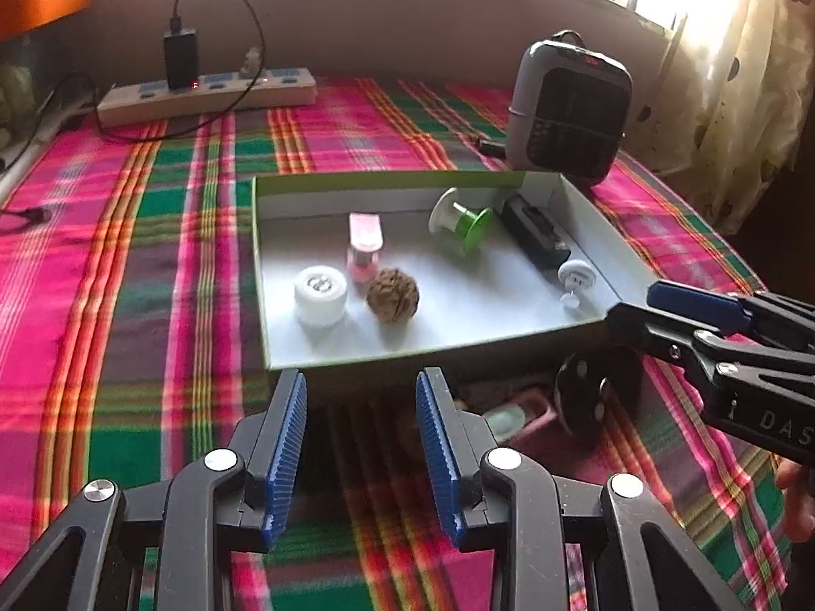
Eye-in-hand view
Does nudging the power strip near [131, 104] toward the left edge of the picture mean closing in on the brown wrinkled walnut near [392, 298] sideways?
no
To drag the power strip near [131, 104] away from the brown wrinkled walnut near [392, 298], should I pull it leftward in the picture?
yes
